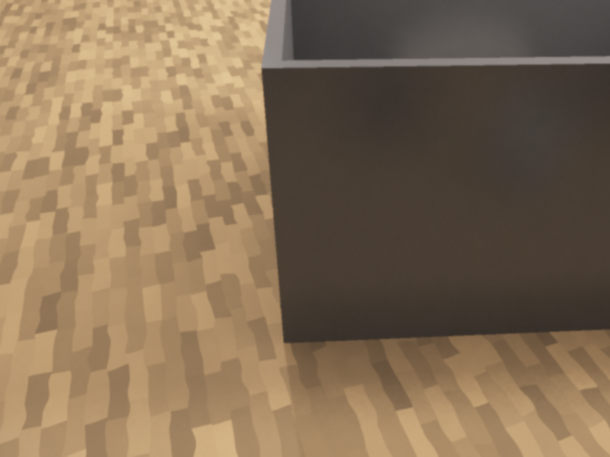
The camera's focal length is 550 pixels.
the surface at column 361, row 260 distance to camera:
38.2 centimeters
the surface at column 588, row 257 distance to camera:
38.3 centimeters
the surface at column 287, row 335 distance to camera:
42.7 centimeters
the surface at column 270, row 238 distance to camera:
53.8 centimeters
